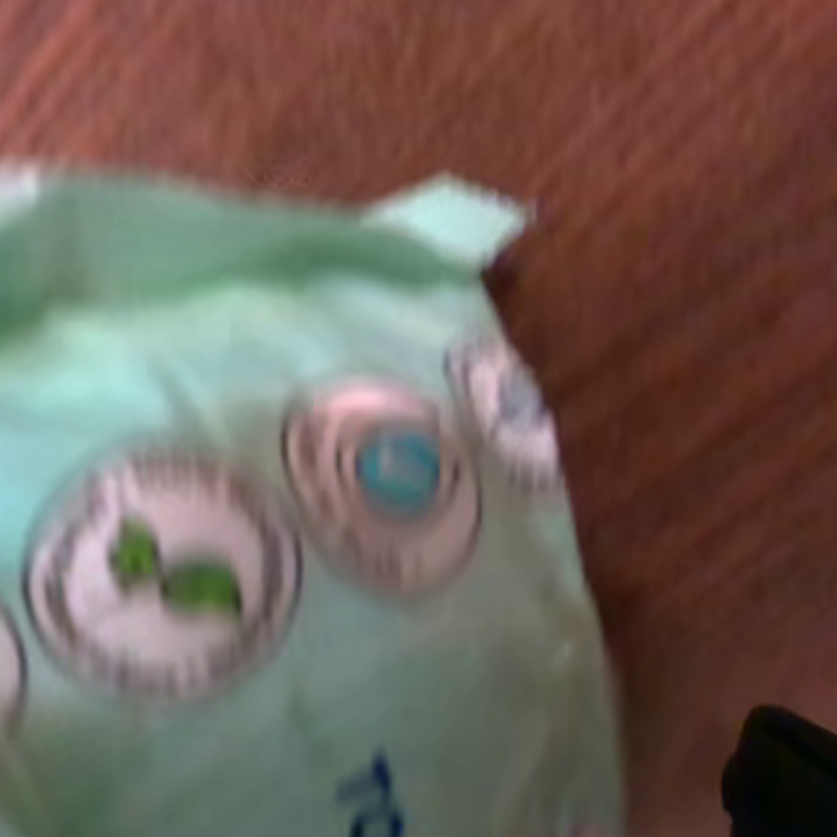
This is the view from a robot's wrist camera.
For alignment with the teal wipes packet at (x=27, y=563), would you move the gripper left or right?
To reach the teal wipes packet at (x=27, y=563), the hand has to go left.

